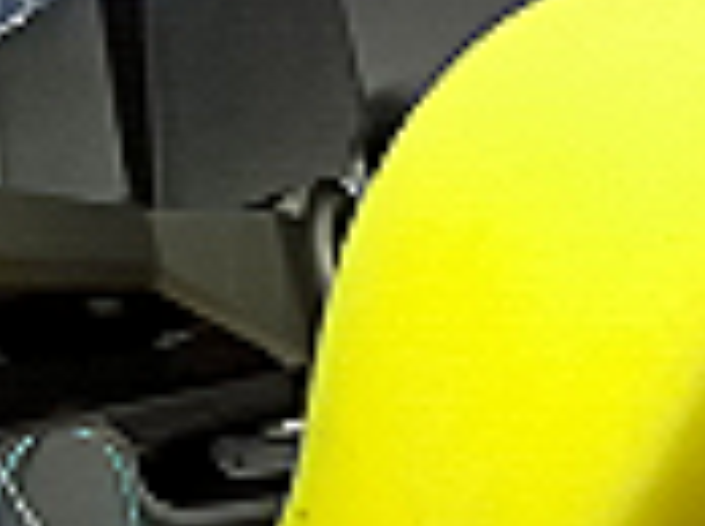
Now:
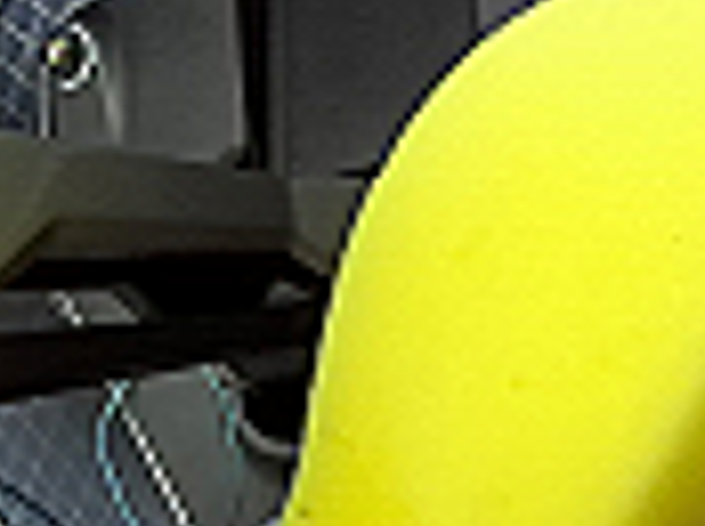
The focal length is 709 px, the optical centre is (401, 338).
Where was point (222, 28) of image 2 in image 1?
[95, 81]
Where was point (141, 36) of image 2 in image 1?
[11, 93]
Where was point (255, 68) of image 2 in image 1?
[133, 120]
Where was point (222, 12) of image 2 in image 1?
[95, 65]
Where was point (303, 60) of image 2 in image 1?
[183, 110]
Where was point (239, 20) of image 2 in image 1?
[112, 72]
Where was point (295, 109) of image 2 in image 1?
[178, 159]
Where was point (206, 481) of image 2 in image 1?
out of view
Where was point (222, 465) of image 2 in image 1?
out of view
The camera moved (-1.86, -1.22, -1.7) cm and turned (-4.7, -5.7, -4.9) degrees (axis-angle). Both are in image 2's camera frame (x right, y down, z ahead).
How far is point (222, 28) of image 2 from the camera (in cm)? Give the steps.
Same point in image 1: (95, 81)
Lens distortion: small
Without the rotation = (95, 81) rotated by (4.7, 5.7, 4.9) degrees = (192, 1)
Parallax in x = 192 - 222 = -30 px
Pixels from centre = 192 - 401 = -209 px
Depth = (focal length · move right - pixels from centre · move ahead) / parallax = (709 · (-1.86) - (-209) · (-1.7)) / (-30) = (-1318.74 - 355.3) / (-30) = -1674.04 / (-30) = 55.8 cm
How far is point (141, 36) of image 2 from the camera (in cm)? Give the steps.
Same point in image 1: (11, 93)
Lens distortion: small
Without the rotation = (11, 93) rotated by (4.7, 5.7, 4.9) degrees = (111, 10)
Parallax in x = 111 - 141 = -30 px
Pixels from centre = 111 - 401 = -290 px
Depth = (focal length · move right - pixels from centre · move ahead) / parallax = (709 · (-1.86) - (-290) · (-1.7)) / (-30) = (-1318.74 - 493) / (-30) = -1811.74 / (-30) = 60.4 cm
